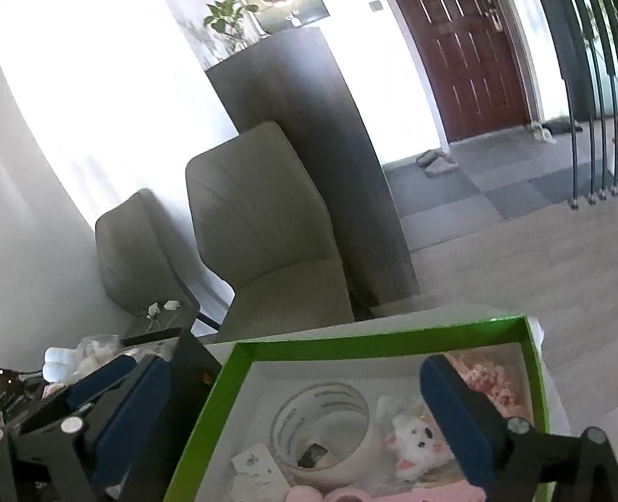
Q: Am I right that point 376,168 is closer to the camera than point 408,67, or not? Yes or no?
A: yes
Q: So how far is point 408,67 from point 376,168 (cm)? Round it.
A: about 157 cm
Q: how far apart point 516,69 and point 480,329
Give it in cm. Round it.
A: about 284 cm
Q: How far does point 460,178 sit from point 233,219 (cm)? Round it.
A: about 164 cm
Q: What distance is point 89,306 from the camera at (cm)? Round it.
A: about 112 cm
